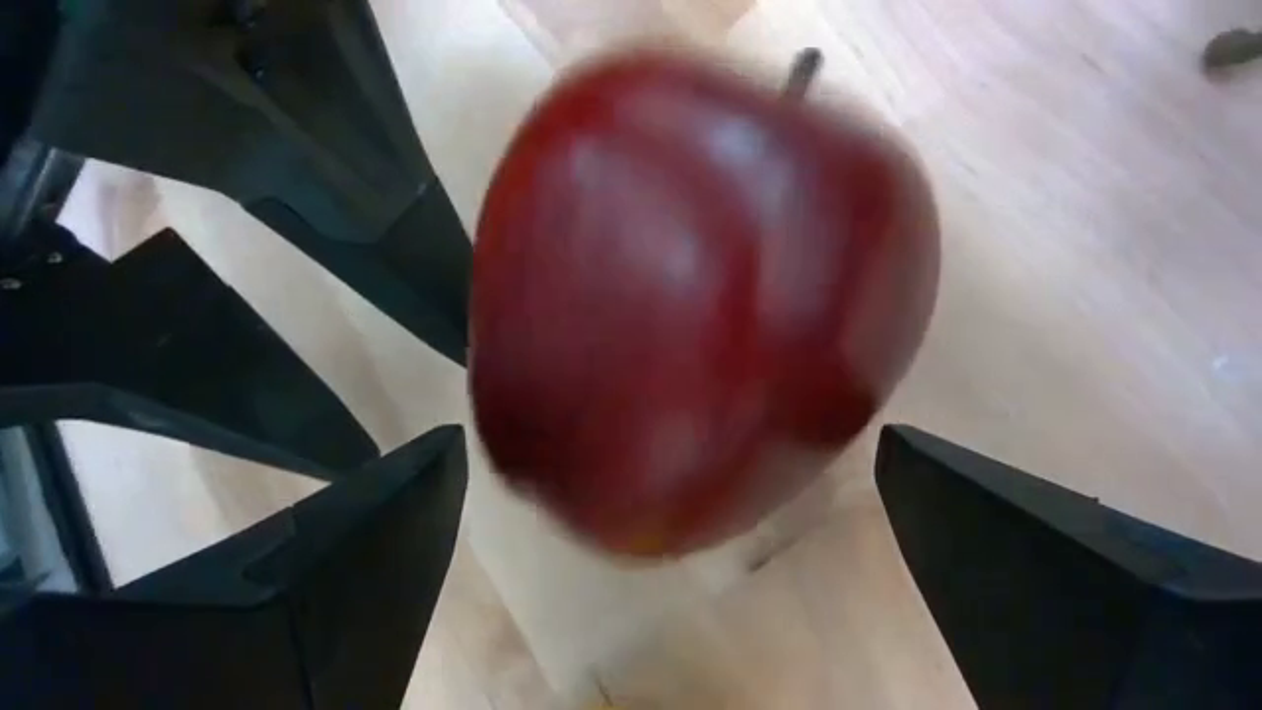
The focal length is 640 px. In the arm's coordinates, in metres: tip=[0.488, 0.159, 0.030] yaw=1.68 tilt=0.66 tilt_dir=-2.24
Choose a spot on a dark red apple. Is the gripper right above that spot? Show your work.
Dark red apple: pixel (706, 245)
Spot straight below the gripper: (688, 459)
Offset right in the image ≈ 0.017 m
Offset up in the image ≈ 0.027 m
Image right, in the arm's axes = (cos(yaw), sin(yaw)) = (cos(1.68), sin(1.68)) = (-0.109, 0.994)
Image up, in the arm's axes = (-sin(yaw), cos(yaw)) = (-0.994, -0.109)
Move = offset right × image right + offset up × image up = 0.017 × (-0.109, 0.994) + 0.027 × (-0.994, -0.109) = (-0.029, 0.014) m
Goal = tip + move = (0.488, 0.159) + (-0.029, 0.014) = (0.459, 0.173) m
Distance to move = √((-0.029)² + 0.014²) = 0.032 m
Lined up (within 0.02 m)? 0.032 ≥ 0.02, so no
